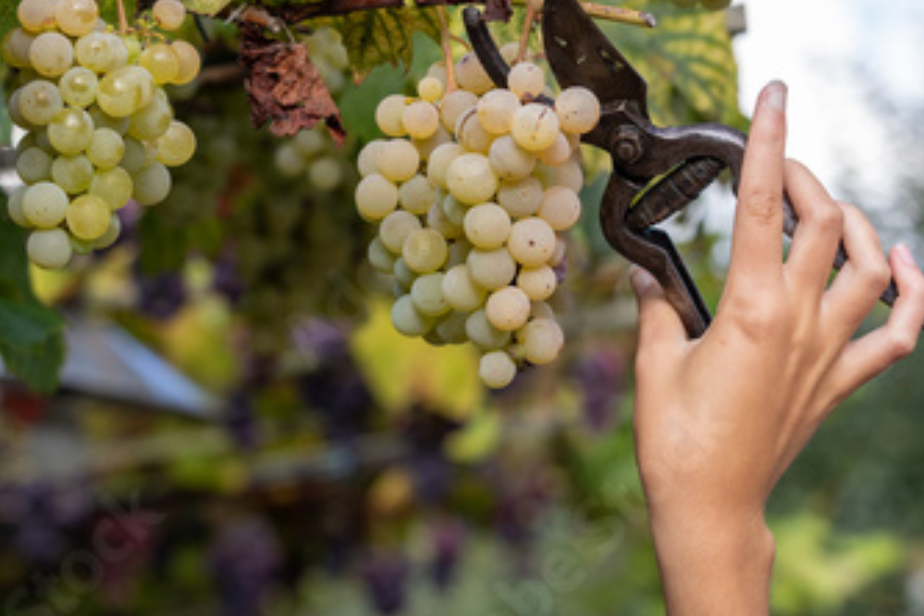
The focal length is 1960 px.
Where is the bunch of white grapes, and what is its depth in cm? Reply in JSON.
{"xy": [478, 209], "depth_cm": 68.0}
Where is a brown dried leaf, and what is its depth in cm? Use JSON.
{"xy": [287, 87], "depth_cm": 69.4}
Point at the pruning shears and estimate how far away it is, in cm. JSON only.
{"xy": [653, 162], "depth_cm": 69.3}
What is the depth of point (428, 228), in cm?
70.9
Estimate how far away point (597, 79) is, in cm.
69.2
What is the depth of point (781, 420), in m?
0.679
